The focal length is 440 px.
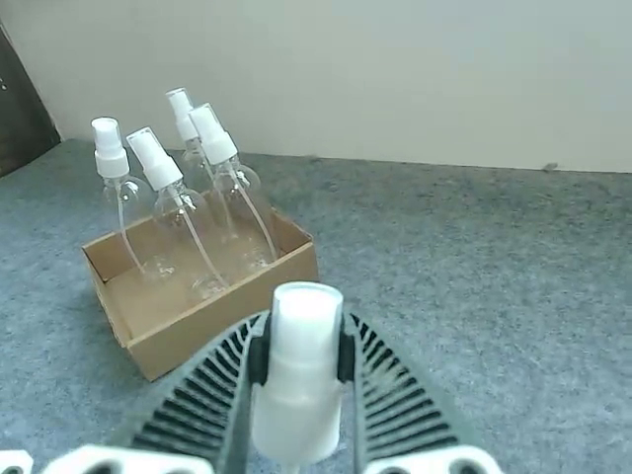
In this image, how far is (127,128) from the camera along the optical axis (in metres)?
0.659

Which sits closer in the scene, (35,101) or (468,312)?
(468,312)

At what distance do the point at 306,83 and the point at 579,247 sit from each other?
0.322 meters

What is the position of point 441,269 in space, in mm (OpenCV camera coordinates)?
(93, 26, 362)

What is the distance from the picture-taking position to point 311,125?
0.531m

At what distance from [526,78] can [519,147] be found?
2.72 inches

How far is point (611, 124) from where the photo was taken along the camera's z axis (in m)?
0.405

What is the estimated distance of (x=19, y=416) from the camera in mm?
307

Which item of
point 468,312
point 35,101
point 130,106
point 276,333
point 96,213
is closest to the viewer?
point 276,333

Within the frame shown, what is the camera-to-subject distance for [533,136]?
0.439 m

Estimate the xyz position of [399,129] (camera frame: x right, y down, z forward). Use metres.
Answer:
(0.079, -0.118, 0.490)

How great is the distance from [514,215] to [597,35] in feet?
0.531

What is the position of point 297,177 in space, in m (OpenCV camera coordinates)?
(-0.035, -0.070, 0.520)

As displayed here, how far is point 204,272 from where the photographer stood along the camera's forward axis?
0.402m

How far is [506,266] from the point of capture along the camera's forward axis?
1.162ft

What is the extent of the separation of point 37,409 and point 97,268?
0.131 meters

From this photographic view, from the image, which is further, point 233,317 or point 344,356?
point 233,317

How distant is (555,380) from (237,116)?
458mm

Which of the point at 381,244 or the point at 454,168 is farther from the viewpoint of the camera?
the point at 454,168

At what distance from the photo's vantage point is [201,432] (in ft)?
0.256

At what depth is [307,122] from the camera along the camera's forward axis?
0.530 m

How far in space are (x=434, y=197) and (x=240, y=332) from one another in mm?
364

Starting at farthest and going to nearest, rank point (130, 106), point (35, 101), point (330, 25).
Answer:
point (35, 101)
point (130, 106)
point (330, 25)
